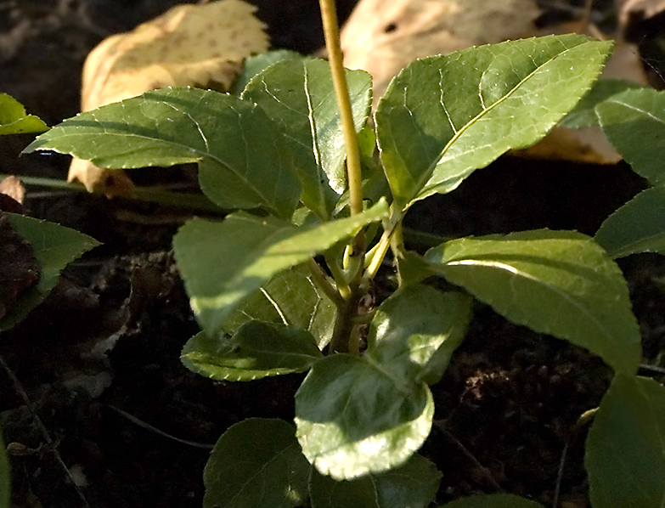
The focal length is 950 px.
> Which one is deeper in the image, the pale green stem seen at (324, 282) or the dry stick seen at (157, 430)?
The dry stick is the farther one.
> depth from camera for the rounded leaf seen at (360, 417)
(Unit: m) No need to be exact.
Close to 0.17 metres.
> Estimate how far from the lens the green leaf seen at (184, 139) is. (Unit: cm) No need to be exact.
The camera is 18 centimetres from the green leaf seen at (184, 139).
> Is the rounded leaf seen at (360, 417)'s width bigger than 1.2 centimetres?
Yes.
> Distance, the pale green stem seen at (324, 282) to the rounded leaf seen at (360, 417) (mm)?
It's about 30 millimetres.
